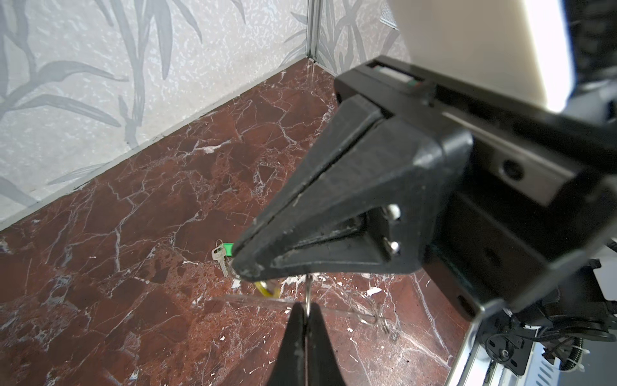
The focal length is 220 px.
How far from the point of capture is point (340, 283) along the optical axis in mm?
389

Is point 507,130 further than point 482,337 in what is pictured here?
No

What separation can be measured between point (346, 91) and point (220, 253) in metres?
0.376

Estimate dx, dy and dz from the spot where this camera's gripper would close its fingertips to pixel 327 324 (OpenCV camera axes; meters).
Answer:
(0.034, 0.153, 0.263)

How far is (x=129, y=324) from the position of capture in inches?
13.38

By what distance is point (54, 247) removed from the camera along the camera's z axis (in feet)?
1.266

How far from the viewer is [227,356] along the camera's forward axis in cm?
32.9

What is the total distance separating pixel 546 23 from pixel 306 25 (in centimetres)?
79.8

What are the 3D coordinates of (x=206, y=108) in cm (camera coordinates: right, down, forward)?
(-27.0, -20.7, 57.6)

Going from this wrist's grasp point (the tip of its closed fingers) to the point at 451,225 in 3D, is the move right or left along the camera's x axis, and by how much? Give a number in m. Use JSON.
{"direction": "right", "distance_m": 0.054}

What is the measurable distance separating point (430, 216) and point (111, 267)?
0.501 m

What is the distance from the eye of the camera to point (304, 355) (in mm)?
70

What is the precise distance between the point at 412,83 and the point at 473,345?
45.4 centimetres

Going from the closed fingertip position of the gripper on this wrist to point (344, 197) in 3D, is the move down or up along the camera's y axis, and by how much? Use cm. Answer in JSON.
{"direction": "up", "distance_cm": 4.9}

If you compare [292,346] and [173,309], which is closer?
[292,346]

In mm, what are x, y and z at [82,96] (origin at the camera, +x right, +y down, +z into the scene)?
(-420, -167, 403)

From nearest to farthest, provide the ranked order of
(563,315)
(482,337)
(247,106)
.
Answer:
(563,315)
(482,337)
(247,106)

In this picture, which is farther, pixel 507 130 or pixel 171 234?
pixel 171 234

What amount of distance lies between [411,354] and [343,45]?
75.7 cm

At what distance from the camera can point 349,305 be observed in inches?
14.72

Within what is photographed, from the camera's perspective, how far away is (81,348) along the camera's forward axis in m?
0.322

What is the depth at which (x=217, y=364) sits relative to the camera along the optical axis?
32.4 centimetres

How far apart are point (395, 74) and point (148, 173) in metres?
0.537

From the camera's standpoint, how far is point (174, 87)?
51.3 cm

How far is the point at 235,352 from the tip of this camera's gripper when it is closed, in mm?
317

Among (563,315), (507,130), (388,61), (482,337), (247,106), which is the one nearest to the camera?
(507,130)

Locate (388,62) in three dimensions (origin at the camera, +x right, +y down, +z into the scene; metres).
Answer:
(0.038, -0.056, 0.101)
